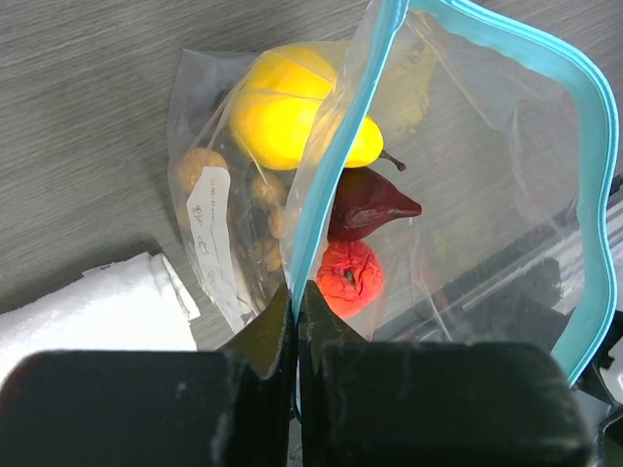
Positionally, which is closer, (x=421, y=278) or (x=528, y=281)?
(x=421, y=278)

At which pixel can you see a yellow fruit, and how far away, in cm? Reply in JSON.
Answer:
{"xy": [287, 119], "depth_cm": 21.8}

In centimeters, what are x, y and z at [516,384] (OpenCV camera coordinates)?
(1.7, 1.2, 3.2)

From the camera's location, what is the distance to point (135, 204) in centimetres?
28.7

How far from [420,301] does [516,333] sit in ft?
0.43

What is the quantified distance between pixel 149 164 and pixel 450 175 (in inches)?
11.36

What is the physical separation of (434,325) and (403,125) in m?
0.22

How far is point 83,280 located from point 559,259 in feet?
1.69

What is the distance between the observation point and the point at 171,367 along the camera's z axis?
33 mm

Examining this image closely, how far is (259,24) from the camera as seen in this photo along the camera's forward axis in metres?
0.29

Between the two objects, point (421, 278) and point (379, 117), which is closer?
point (379, 117)

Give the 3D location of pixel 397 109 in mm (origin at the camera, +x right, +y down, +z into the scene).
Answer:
(80, -115, 368)

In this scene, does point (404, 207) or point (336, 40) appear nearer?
point (404, 207)

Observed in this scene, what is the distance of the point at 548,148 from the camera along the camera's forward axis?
1.447ft

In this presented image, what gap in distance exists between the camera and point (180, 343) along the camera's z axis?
0.26 m

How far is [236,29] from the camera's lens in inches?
11.29

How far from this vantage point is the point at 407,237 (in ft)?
1.33

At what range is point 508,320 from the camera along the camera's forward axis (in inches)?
18.32
